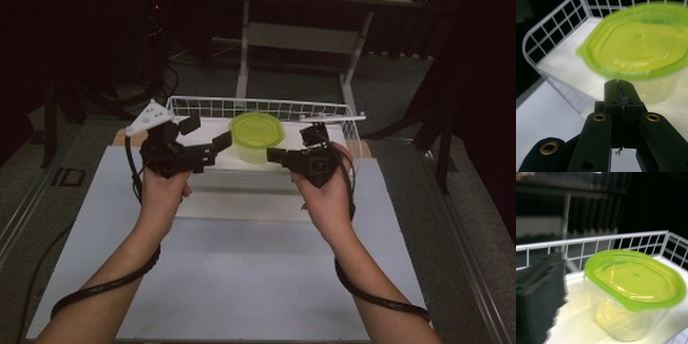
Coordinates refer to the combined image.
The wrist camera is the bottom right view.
Of the surface at column 550, row 312 and the tub at column 629, row 306, the one in front from the camera's view is the surface at column 550, row 312.
From where the picture was taken, the surface at column 528, row 288 is about 2.6 in away.
Of the surface at column 610, row 326 and the surface at column 576, row 279, the more distant from the viewpoint is the surface at column 576, row 279.
